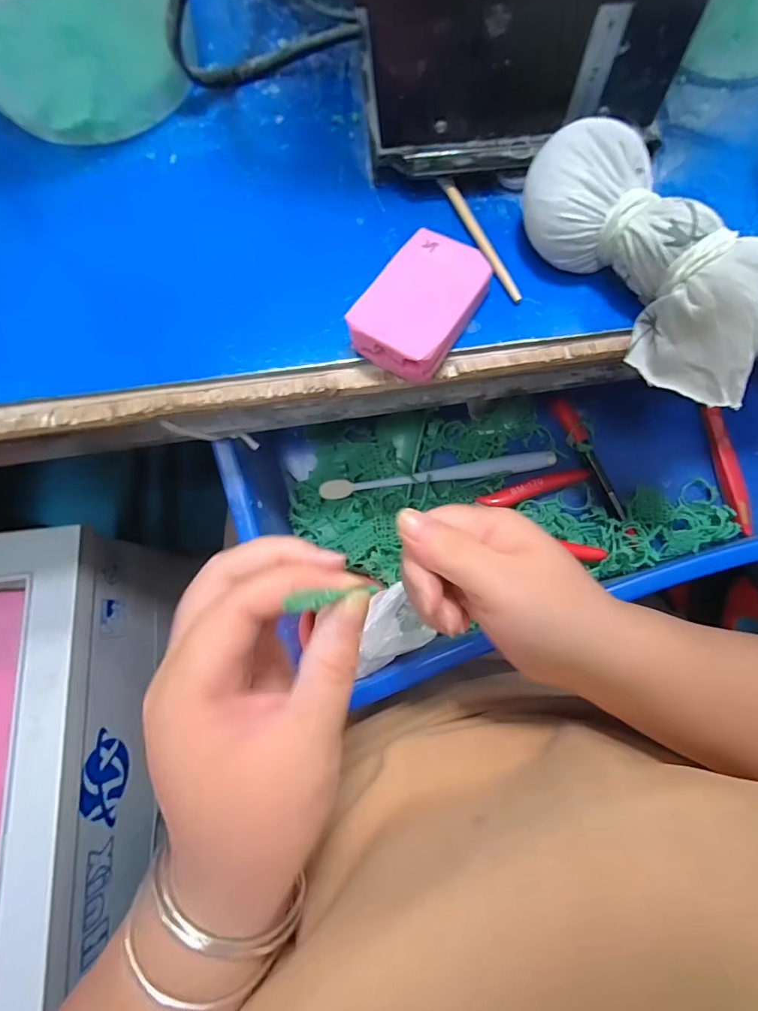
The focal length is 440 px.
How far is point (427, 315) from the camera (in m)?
0.205
